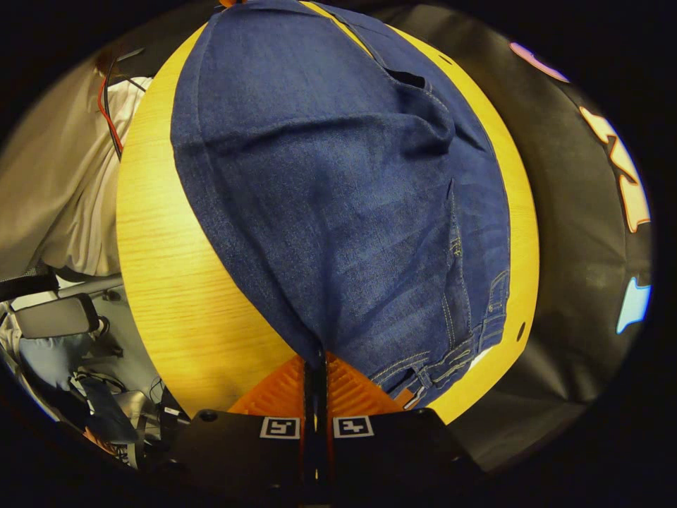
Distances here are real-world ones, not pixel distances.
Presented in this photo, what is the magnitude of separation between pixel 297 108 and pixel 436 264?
163 mm

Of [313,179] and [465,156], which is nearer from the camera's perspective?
[313,179]

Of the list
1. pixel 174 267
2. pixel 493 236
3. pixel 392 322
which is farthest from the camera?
pixel 493 236

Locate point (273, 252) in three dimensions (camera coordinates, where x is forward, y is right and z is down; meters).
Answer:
(0.114, -0.033, -0.001)

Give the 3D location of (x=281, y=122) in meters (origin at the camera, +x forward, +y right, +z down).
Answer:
(0.111, -0.031, -0.088)

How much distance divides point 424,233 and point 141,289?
0.189 metres

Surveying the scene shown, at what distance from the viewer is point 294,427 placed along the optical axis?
0.055 m

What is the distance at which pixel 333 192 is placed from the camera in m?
0.130

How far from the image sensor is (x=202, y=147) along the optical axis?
9.3 cm

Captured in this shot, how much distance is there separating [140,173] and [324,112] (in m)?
0.121

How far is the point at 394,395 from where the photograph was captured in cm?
15.1

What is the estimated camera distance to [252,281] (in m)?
0.110

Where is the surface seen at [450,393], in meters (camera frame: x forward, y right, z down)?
(0.226, 0.158, 0.208)

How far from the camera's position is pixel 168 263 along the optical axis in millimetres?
90

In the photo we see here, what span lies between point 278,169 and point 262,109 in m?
0.049

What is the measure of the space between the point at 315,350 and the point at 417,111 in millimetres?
216

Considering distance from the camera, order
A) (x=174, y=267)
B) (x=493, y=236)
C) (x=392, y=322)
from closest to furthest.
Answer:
(x=174, y=267), (x=392, y=322), (x=493, y=236)

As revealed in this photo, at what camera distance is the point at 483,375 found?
28.0cm

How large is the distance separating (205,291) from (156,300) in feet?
0.096

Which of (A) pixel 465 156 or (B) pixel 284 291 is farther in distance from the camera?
(A) pixel 465 156

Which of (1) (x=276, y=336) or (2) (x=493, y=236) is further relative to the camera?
(2) (x=493, y=236)

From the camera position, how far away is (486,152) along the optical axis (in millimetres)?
231

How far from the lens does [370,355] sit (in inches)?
5.56
